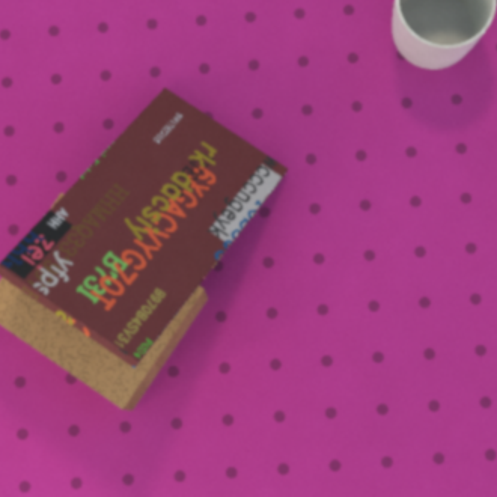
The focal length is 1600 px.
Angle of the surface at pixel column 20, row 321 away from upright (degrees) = 90
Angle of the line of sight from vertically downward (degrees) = 6
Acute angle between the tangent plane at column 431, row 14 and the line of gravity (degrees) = 90
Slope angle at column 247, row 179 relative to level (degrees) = 38
